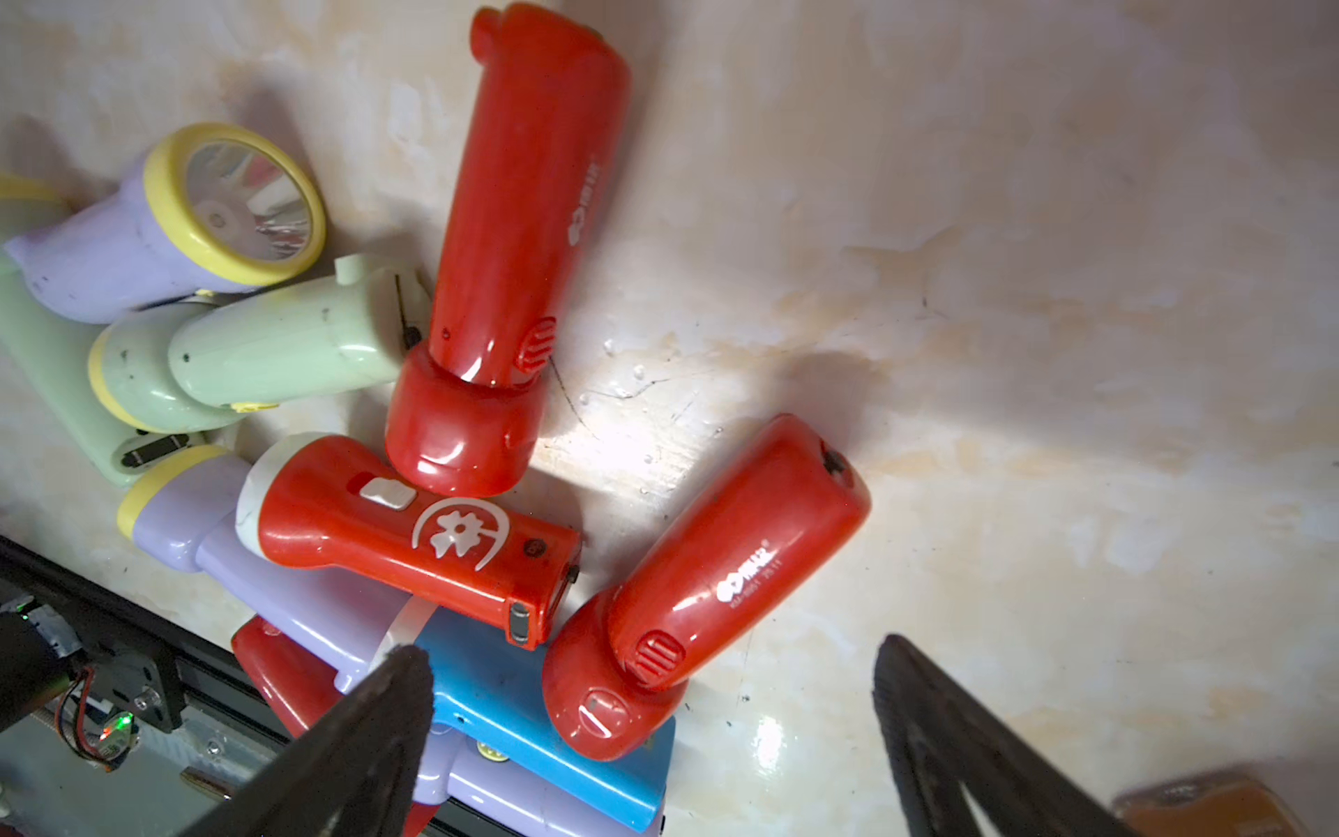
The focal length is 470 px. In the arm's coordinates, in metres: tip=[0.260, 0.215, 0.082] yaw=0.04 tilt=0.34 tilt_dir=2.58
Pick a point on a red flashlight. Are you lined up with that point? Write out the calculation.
Red flashlight: at (783, 507)
Where the gripper would land: (694, 557)
Gap right in the image ~ 0.023 m
Gap up in the image ~ 0.018 m
Image right, in the arm's axes = (cos(yaw), sin(yaw)) = (cos(0.04), sin(0.04)) = (0.999, 0.040)
Image up, in the arm's axes = (-sin(yaw), cos(yaw)) = (-0.040, 0.999)
Move = gap right * image right + gap up * image up = 0.023 * (0.999, 0.040) + 0.018 * (-0.040, 0.999) = (0.022, 0.019) m
New position = tip + move = (0.260, 0.215) + (0.022, 0.019) = (0.282, 0.234) m
Distance to move = sqrt(0.022**2 + 0.019**2) = 0.029 m
Lined up (within 0.02 m)? 0.029 >= 0.02, so no
